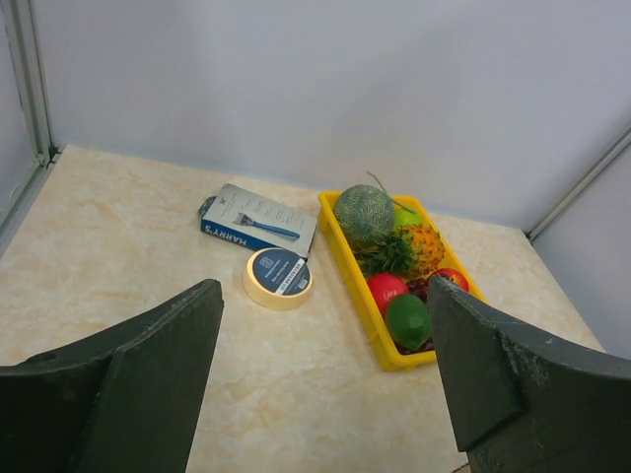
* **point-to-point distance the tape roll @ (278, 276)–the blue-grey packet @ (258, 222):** 13 centimeters.
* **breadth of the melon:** 10 centimeters.
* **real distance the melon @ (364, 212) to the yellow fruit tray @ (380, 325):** 21 centimeters.
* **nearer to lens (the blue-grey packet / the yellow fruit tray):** The yellow fruit tray.
